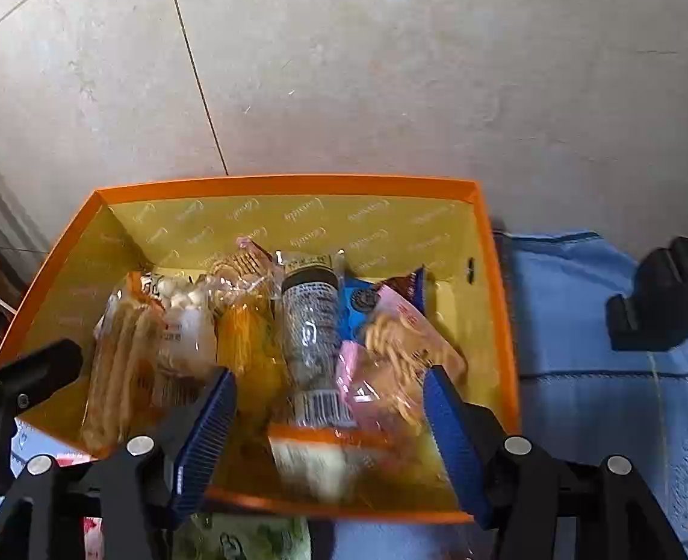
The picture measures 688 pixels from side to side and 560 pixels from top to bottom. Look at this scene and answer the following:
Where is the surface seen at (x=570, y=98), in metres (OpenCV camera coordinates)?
(0.165, -0.130, 0.208)

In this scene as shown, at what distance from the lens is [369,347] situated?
21.8 centimetres

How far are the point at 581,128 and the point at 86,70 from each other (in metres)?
0.429

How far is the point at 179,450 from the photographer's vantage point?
7.4cm

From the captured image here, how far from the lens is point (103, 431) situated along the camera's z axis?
145 millimetres

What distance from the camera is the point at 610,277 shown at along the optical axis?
30.2cm

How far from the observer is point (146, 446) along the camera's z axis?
0.072m

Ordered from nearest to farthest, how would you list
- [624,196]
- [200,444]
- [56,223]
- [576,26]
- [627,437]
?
[200,444]
[576,26]
[627,437]
[624,196]
[56,223]

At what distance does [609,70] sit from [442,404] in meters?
0.255

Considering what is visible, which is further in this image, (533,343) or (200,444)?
(533,343)

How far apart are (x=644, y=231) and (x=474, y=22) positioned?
0.842 feet

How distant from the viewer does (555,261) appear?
32.2cm

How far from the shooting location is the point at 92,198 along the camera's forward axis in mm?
275

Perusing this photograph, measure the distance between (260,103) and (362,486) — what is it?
277mm

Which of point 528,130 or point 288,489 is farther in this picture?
point 528,130

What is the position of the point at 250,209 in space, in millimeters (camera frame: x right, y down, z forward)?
(-76, -57, 291)

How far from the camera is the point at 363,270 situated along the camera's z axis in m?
0.333
